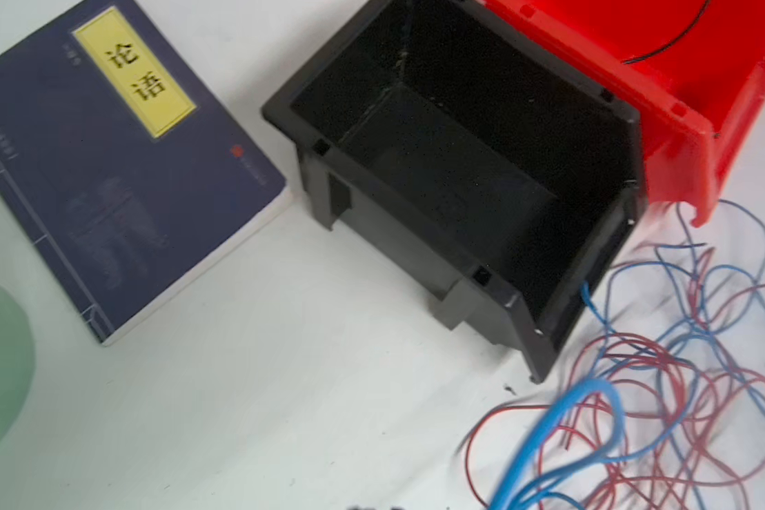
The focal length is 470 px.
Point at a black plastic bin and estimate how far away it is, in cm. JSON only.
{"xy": [470, 151], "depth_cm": 30.0}
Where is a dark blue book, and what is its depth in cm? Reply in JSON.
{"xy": [125, 168], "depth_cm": 27.0}
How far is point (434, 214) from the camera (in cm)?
28.4
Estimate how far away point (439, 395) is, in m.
0.26
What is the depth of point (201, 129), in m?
0.28
